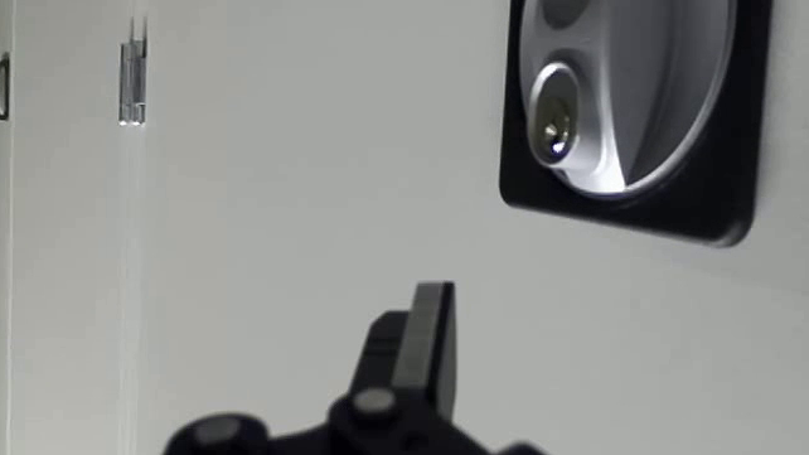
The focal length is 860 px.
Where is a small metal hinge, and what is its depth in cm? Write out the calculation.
Position in the image: (134, 48)
Edges: (131, 125), (133, 29)
Span in the image = √((133 - 131)² + (125 - 29)²) = 96 px
Real span ≈ 7.4 cm
Depth = focal length · real span / span in the image = 860 · 7.4 / 96 = 66.3 cm
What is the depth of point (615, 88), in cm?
20.4
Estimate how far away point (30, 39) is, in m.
1.092
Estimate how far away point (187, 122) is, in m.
0.566
